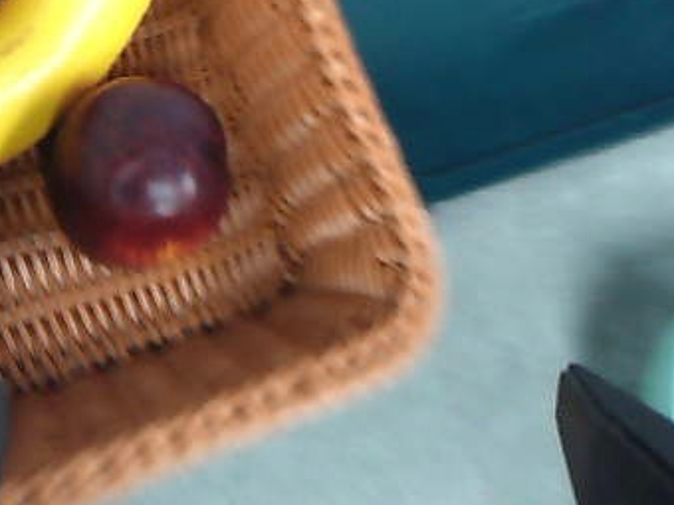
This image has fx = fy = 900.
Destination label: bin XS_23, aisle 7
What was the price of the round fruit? The photo cannot show that.
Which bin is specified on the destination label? The specified bin is XS_23.
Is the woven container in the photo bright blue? No, the woven container is brown.
From this photo, how wide is the plum at [139, 173] (mm)? 59
Say which is more distant from the camera: the plum at [139, 173] or the basket at [312, 278]. basket
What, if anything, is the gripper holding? Nothing that can be seen.
